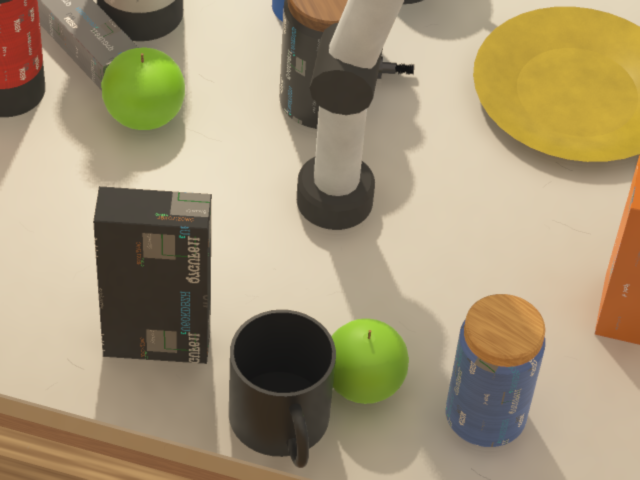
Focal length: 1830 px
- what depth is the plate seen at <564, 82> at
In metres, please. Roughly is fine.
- 1.8 metres
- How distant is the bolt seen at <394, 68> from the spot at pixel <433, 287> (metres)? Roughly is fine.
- 0.3 metres
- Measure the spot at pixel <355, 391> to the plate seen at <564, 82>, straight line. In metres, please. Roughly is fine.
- 0.5 metres
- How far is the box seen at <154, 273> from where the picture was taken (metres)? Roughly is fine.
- 1.5 metres
